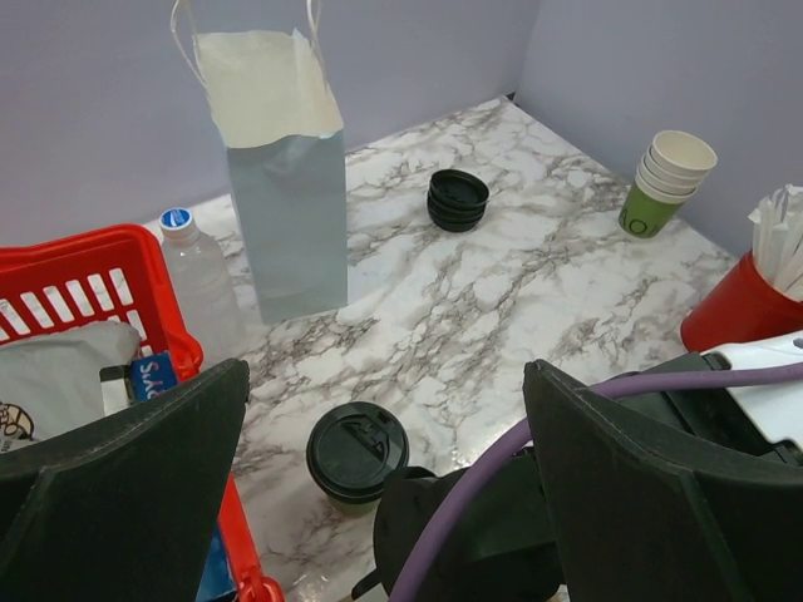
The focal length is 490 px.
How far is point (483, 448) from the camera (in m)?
0.560
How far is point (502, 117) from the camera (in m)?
0.985
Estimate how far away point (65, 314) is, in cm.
43.7
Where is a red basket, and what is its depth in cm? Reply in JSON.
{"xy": [102, 275], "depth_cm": 39.9}
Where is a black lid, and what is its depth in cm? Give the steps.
Location: (358, 444)
Edge pixels: (324, 489), (387, 411)
Span in the image = √((387 − 324)² + (489 − 411)²) = 100 px
Real span ≈ 8.4 cm
Distance = focal length × real span ÷ span in the image = 490 × 8.4 ÷ 100 = 41.2 cm
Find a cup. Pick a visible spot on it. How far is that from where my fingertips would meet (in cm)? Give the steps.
Where the fingertips would meet: at (383, 369), depth ≈ 14.9 cm
Cup: at (648, 210), depth ≈ 73.7 cm
Forward = object depth − fingertip depth = 73.7 − 14.9 = 58.8 cm
Right of the fingertips ≈ 37.4 cm
Down from the fingertips ≈ -16.5 cm
Straight-line distance = √(forward² + right² + down²) = √(58.8² + 37.4² + (-16.5)²) = 71.6 cm
